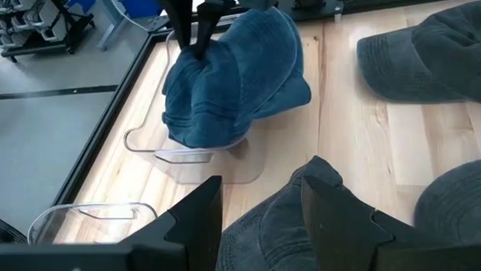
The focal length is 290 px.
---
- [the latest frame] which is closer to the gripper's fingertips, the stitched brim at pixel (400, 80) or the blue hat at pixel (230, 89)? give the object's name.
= blue hat
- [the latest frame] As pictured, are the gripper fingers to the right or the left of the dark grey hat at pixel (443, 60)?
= left
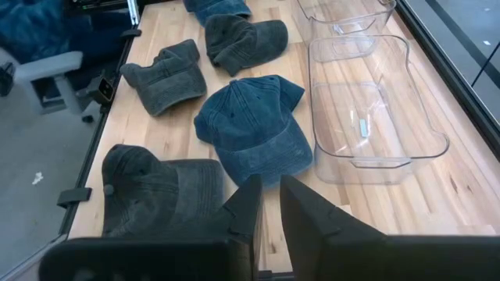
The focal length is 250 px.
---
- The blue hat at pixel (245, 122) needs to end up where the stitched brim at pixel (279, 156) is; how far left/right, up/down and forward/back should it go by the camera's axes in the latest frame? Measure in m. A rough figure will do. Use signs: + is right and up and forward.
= (0.06, -0.06, -0.02)
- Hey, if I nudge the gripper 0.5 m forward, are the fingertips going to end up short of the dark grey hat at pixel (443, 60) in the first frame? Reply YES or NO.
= NO.
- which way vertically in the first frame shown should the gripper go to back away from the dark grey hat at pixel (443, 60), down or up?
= down
